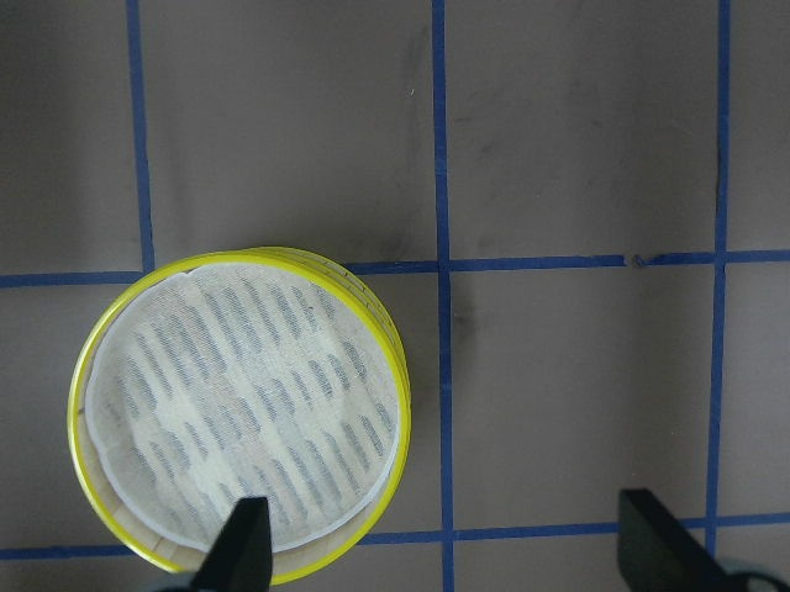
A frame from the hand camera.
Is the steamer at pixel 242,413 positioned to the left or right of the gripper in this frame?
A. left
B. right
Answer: A
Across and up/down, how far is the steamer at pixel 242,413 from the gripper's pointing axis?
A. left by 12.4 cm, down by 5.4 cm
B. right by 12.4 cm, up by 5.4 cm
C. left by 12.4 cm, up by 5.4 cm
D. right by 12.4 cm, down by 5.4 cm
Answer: A
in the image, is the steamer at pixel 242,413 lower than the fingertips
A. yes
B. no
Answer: B
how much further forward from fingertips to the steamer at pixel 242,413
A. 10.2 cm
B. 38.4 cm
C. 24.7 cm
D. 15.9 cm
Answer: C
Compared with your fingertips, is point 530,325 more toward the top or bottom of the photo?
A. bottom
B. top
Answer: B
